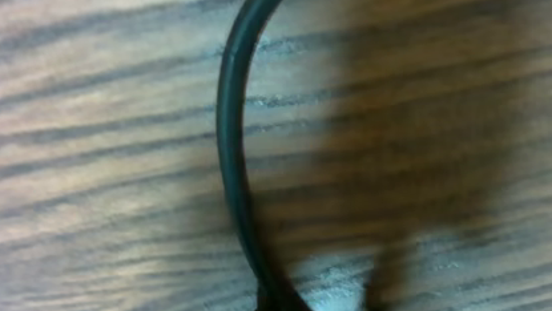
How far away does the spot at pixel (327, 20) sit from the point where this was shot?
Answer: 7.2 cm, roughly.
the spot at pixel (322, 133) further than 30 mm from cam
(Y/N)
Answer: Y.
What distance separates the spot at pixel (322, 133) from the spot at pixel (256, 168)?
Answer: Straight line: 1.5 cm.
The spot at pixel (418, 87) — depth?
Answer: Maybe 7.4 cm.
